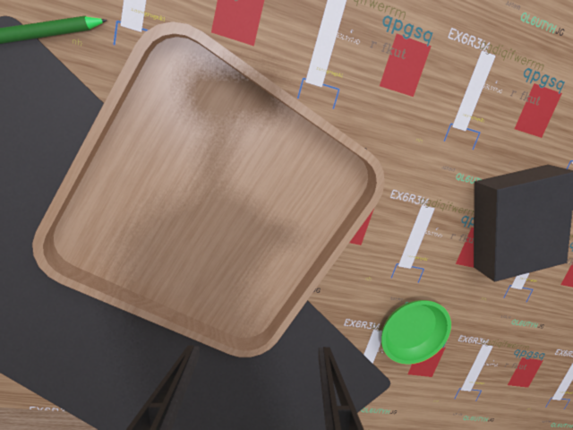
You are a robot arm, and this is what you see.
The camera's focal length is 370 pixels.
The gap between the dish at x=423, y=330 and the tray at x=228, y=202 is 3.9 inches.
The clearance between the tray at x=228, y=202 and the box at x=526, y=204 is 4.3 inches.
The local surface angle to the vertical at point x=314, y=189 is 90°.
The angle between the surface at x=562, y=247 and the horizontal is 0°.
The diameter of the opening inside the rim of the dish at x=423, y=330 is 2.9 inches.
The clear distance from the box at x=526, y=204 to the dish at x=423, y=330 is 2.2 inches.
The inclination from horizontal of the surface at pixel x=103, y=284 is 89°.
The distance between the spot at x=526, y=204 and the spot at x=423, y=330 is 6.9 inches.
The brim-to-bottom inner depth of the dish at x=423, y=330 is 0.5 inches.
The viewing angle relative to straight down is 21°.
